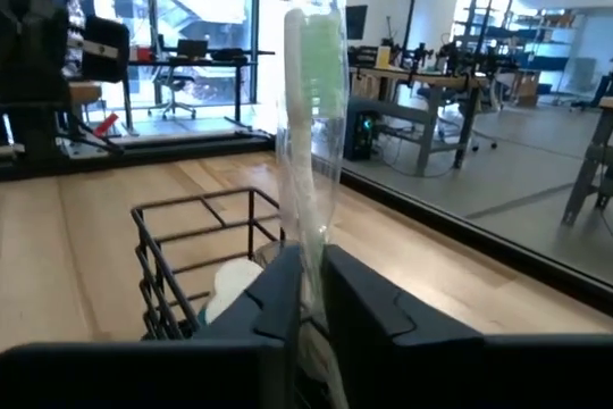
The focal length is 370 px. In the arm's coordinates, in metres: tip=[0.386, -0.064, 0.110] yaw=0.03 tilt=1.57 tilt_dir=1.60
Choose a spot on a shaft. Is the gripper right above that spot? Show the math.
Shaft: at (313, 245)
Going straight down, the gripper lands at: (317, 263)
Error right in the image ~ -0.002 m
Error up in the image ~ -0.008 m (measured parallel to the ground, though from here the point appears above the landing spot)
Image right, in the arm's axes = (cos(yaw), sin(yaw)) = (cos(0.03), sin(0.03)) = (1.000, 0.030)
Image up, in the arm's axes = (-sin(yaw), cos(yaw)) = (-0.030, 1.000)
Move = error right * image right + error up * image up = -0.002 * (1.000, 0.030) + (-0.008) * (-0.030, 1.000) = (-0.002, -0.008) m
Goal = tip + move = (0.386, -0.064) + (-0.002, -0.008) = (0.384, -0.072) m
Distance to move = sqrt((-0.002)**2 + (-0.008)**2) = 0.008 m
Lined up (within 0.02 m)? 0.008 < 0.02, so yes
